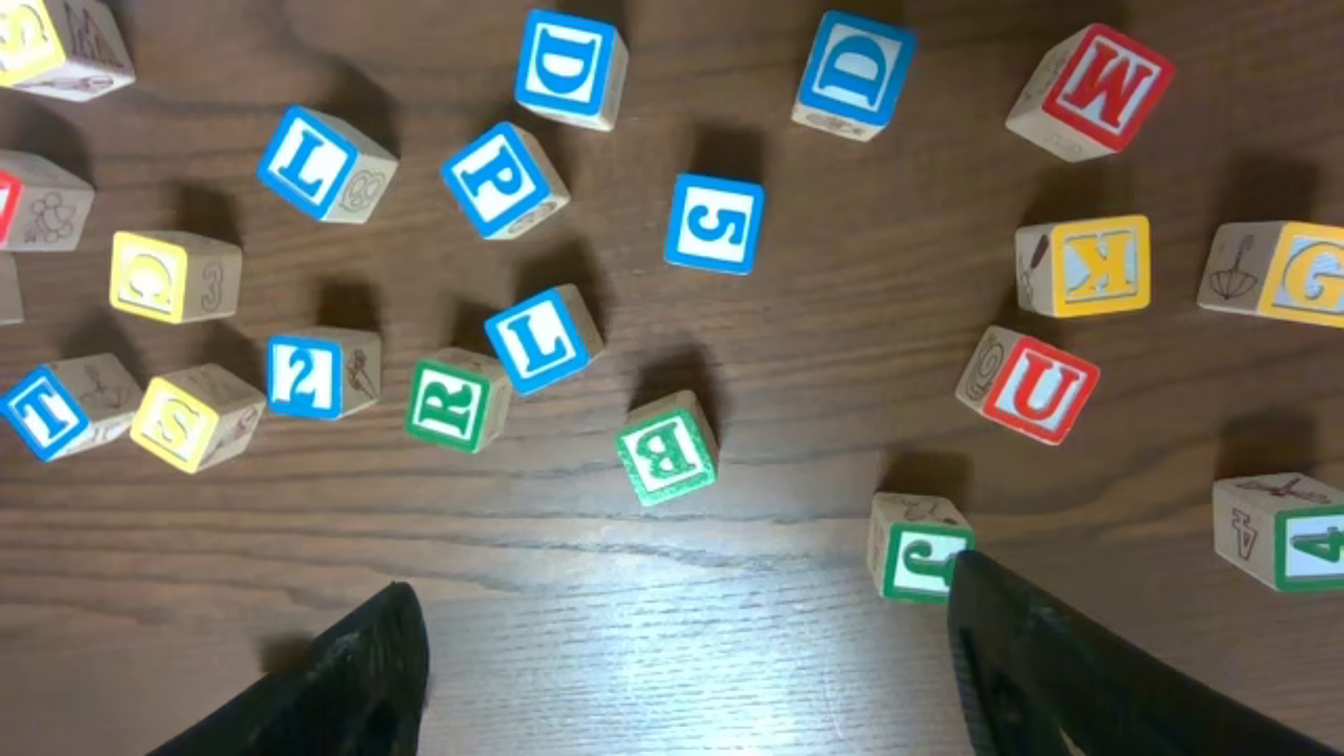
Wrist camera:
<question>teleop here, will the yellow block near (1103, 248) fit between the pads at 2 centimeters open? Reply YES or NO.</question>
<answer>NO</answer>
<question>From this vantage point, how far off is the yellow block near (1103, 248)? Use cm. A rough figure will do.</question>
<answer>22 centimeters</answer>
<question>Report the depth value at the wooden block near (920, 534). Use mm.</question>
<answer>243 millimeters</answer>
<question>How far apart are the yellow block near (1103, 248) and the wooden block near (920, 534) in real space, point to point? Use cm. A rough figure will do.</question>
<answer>11 centimeters</answer>
